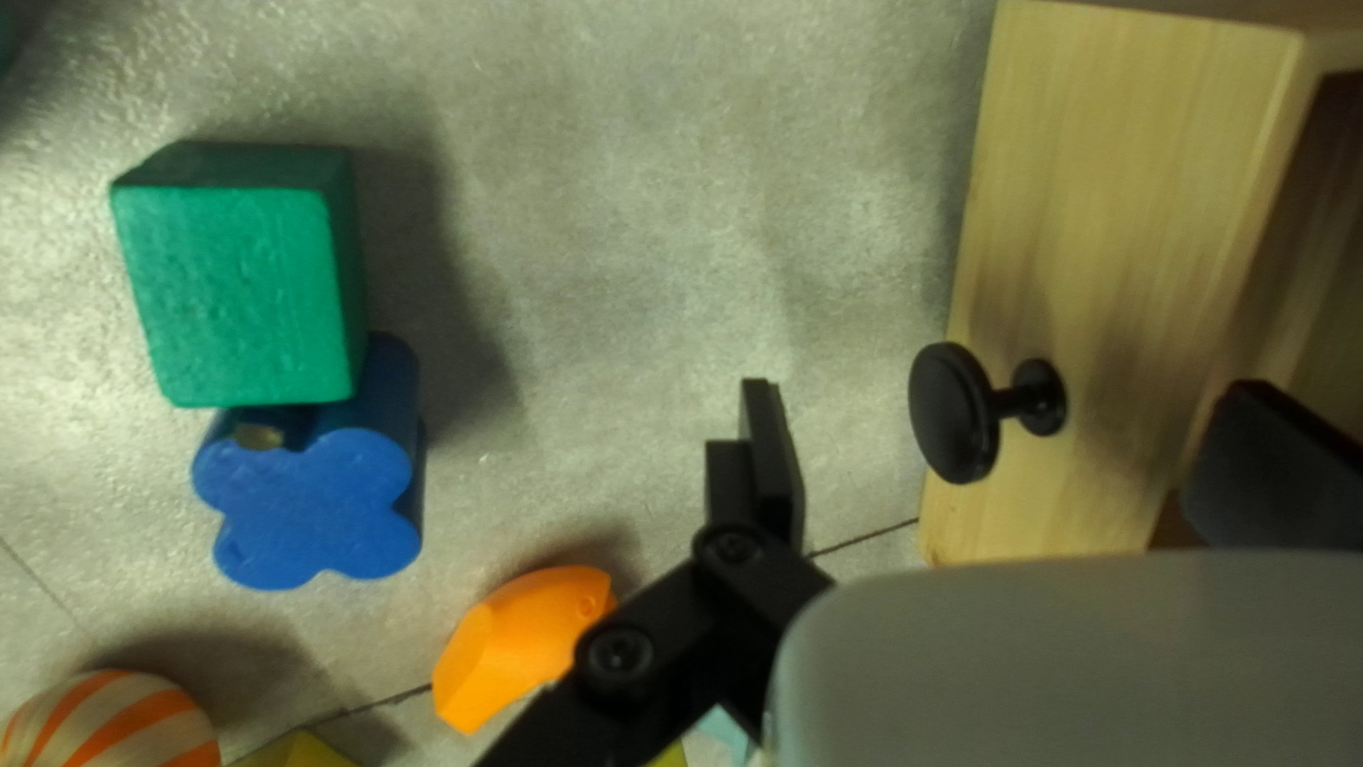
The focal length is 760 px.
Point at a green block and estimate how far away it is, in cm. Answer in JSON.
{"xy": [234, 211], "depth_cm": 12.1}
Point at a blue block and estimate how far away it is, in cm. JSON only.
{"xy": [309, 469], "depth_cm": 13.8}
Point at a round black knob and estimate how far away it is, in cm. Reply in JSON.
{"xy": [958, 408], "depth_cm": 15.5}
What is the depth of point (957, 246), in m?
0.197
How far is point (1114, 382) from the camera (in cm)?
14.3
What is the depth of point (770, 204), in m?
0.178
